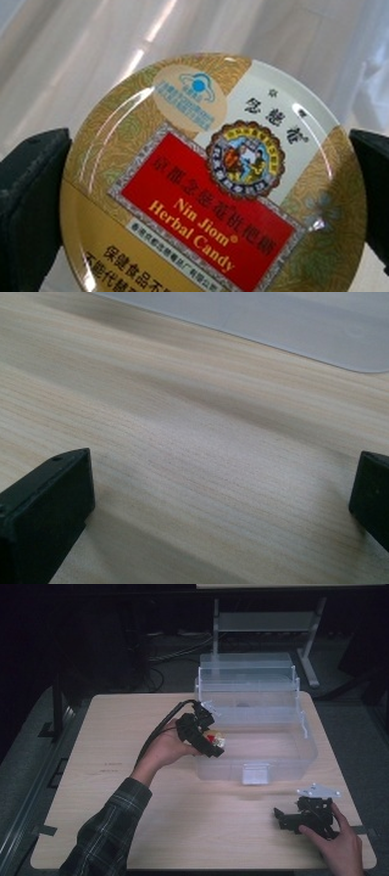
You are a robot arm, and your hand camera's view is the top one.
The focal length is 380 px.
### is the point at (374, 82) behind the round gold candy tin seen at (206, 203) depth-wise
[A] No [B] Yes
B

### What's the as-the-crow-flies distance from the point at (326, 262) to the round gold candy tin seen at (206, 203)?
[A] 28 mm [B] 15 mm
A

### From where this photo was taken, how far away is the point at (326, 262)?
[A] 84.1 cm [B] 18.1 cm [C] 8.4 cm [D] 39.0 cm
C

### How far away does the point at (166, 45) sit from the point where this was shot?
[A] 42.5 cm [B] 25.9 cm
B

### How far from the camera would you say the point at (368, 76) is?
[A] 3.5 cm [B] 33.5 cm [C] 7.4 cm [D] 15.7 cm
D

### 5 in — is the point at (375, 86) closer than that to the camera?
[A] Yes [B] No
B

